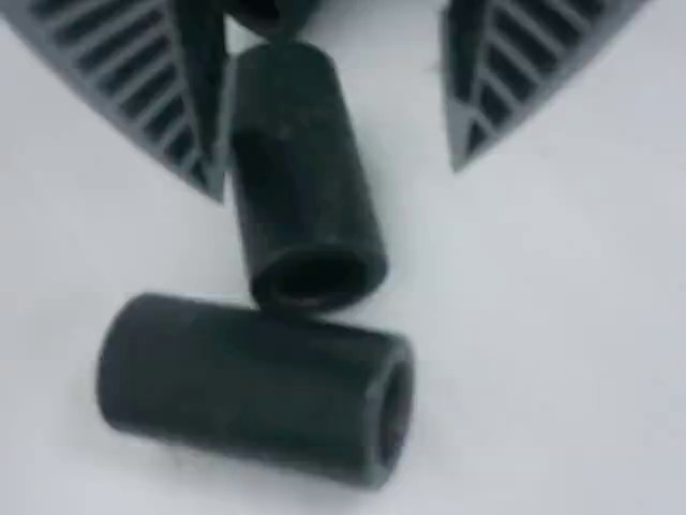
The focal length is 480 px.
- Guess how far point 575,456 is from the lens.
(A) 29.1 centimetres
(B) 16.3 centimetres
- B
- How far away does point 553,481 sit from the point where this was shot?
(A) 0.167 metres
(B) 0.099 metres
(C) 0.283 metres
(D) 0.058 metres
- A
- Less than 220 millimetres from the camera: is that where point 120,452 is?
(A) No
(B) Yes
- B
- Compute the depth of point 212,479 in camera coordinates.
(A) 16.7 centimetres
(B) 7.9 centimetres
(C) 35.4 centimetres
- A
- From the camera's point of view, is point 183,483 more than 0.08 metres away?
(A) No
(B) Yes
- B
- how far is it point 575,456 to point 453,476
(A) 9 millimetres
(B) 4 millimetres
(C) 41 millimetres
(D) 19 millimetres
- C
